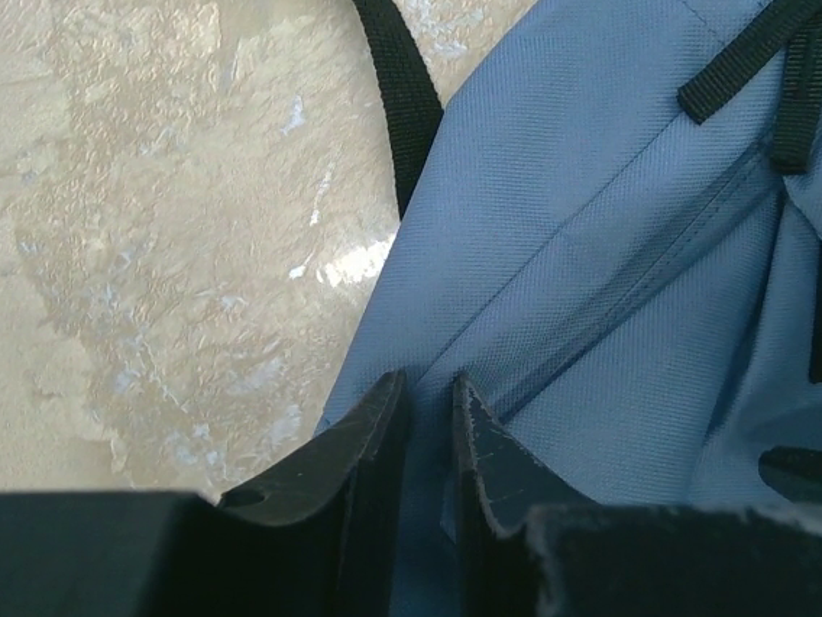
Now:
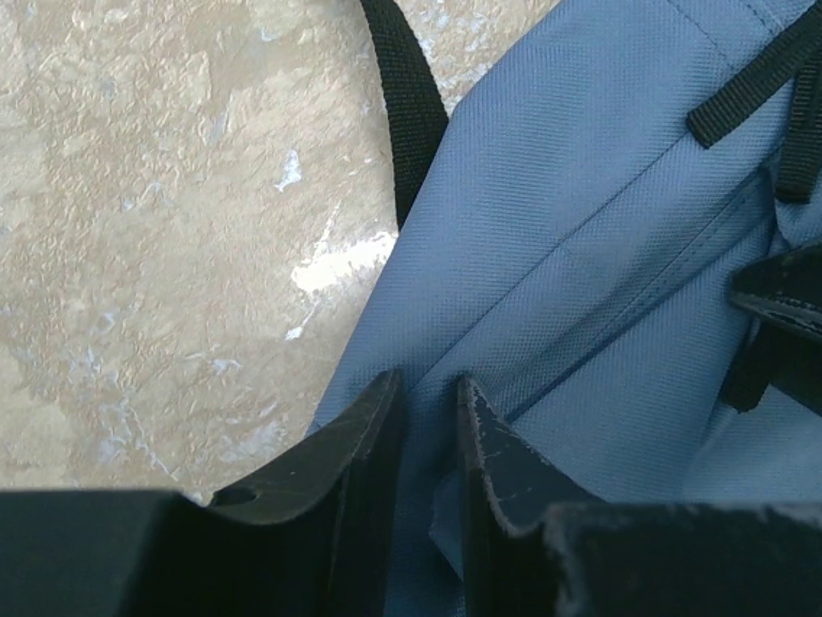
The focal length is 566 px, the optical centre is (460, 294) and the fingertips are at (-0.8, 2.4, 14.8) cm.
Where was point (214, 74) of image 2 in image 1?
[224, 24]
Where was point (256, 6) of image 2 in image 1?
out of view
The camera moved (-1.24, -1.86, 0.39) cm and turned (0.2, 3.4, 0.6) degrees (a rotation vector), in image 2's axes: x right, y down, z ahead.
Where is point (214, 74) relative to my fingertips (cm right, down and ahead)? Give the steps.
Match in image 1: (224, 24)
Lens distortion: small
Without the rotation = (224, 24) rotated by (-0.2, -3.4, -0.6) degrees = (181, 22)
Parallax in y = 22 - 74 = -52 px
Pixels from centre = 22 - 294 = -272 px
Depth = (focal length * move down - pixels from centre * move ahead) / parallax = (566 * (-1.86) - (-272) * 0.39) / (-52) = (-1052.76 - (-106.08)) / (-52) = -946.68 / (-52) = 18.2 cm
Right of the camera = (x - centre x) * depth / focal length = (214 - 460) * 18.2 / 566 = -7.9 cm
Down from the camera = (y - centre y) * depth / focal length = (74 - 294) * 18.2 / 566 = -7.1 cm
Offset = (right, down, depth) - fingertips = (-7.9, -7.1, 18.2) - (-0.8, 2.4, 14.8) = (-7.1, -9.5, 3.4) cm
Between the fingers? no
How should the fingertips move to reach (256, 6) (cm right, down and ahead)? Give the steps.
Match in image 1: out of view, so can't triangulate
Depth by eye ~ 17.6 cm
Right of the camera ~ -6.4 cm
Down from the camera ~ -9.1 cm
Offset = (right, down, depth) - fingertips = (-6.4, -9.1, 17.6) - (-0.8, 2.4, 14.8) = (-5.6, -11.5, 2.8) cm
Between the fingers? no
